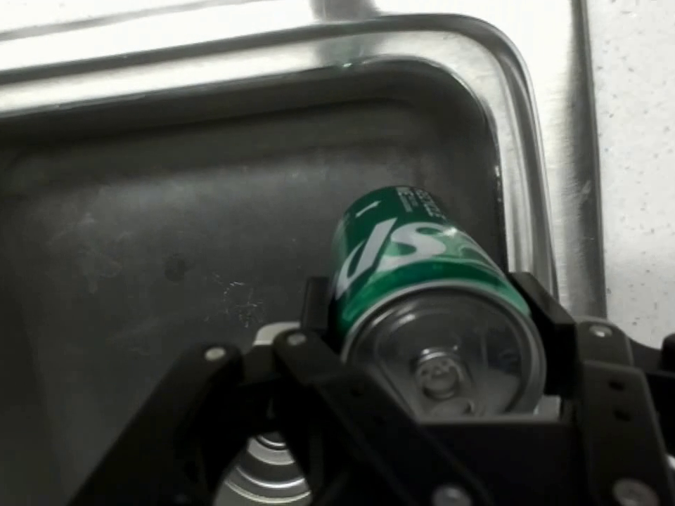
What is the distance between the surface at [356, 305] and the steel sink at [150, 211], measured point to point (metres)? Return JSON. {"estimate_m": 0.310}
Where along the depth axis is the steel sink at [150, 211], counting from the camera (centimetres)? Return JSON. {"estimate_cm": 40.1}
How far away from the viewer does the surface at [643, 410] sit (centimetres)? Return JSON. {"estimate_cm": 9.2}
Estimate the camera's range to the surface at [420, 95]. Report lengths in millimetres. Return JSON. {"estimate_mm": 325}
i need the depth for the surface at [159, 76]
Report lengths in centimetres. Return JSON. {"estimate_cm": 27.1}
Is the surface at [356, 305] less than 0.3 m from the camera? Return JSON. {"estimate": true}
